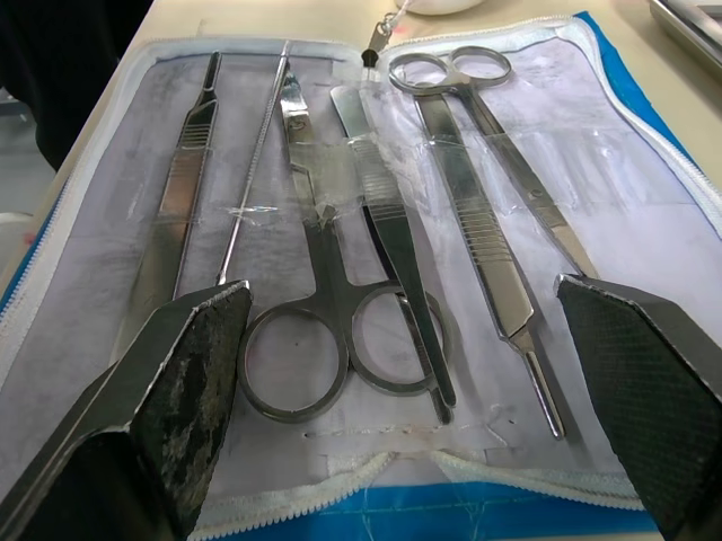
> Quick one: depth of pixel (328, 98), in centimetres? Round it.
Approx. 15 centimetres.
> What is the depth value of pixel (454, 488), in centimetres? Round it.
Approx. 8 centimetres.
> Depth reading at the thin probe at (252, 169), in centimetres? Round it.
Approx. 13 centimetres.
